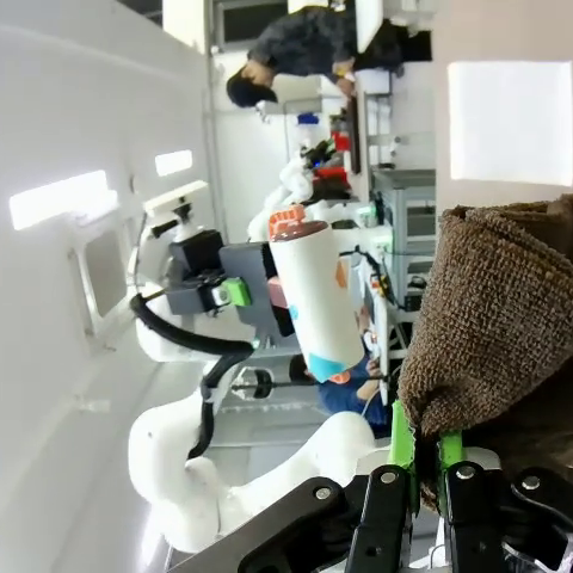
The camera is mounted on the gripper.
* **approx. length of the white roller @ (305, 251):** 10.6 centimeters
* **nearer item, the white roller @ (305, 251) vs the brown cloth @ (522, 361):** the brown cloth
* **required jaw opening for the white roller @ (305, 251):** 4.1 centimeters
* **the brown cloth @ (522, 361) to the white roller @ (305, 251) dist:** 19.4 centimeters
